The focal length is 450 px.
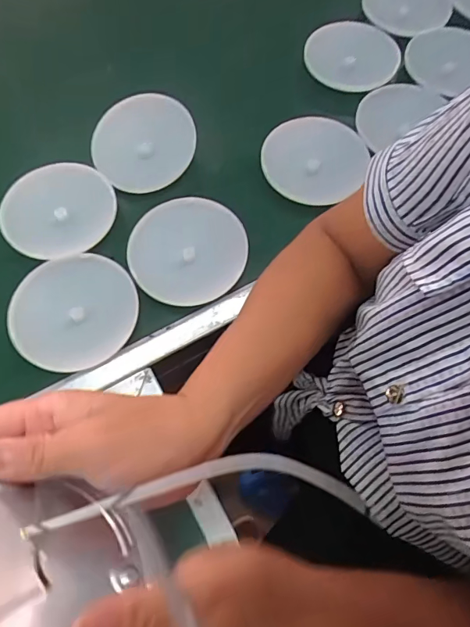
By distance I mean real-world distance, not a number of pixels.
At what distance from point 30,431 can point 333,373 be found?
0.256 meters

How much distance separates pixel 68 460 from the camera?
205 mm

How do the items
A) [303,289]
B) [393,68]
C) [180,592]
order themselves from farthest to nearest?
[393,68] > [303,289] > [180,592]

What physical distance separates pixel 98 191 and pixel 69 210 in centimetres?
3.5

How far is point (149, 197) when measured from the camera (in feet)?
1.579

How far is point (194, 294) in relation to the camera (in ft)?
1.376

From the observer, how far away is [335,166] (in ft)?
1.626

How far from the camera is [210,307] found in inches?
16.42

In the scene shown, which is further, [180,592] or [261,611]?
[261,611]

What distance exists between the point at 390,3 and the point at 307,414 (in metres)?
0.537

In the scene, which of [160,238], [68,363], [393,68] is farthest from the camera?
[393,68]

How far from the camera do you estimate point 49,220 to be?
1.496ft

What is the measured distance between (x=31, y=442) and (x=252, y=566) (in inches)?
4.66

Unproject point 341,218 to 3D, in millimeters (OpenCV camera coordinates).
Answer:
(85, -75, 359)

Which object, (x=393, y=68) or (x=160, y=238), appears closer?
(x=160, y=238)

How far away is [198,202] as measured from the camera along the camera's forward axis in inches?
17.50

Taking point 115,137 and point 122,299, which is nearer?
point 122,299

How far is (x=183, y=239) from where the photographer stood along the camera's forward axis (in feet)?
1.435

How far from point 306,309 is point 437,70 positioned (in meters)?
0.413

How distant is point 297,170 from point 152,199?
0.158m

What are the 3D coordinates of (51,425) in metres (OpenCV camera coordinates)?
(-0.089, 0.054, 0.217)

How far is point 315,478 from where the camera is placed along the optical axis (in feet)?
0.789

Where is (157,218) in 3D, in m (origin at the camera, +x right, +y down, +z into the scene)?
(-0.076, -0.093, 0.443)
